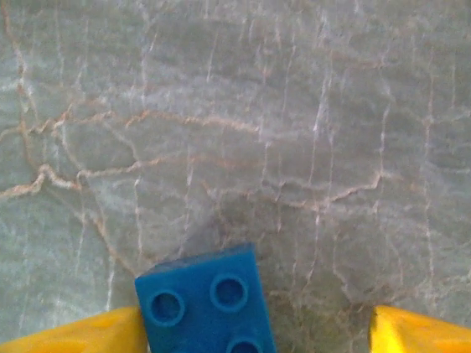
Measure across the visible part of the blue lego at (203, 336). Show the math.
Actual size ≈ 3.1 cm
Endpoints: (150, 349), (269, 322)
Size in pixels = √((269 − 150)² + (349 − 322)²) = 122 px
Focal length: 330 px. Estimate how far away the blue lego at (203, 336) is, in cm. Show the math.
Distance from the camera = focal length × actual size / size in pixels = 330 × 3.1 / 122 = 8.4 cm
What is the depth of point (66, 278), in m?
0.10
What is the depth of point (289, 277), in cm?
10.4
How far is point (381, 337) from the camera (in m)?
0.09
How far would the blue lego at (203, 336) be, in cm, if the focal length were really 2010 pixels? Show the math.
Distance from the camera = focal length × actual size / size in pixels = 2010 × 3.1 / 122 = 51.1 cm
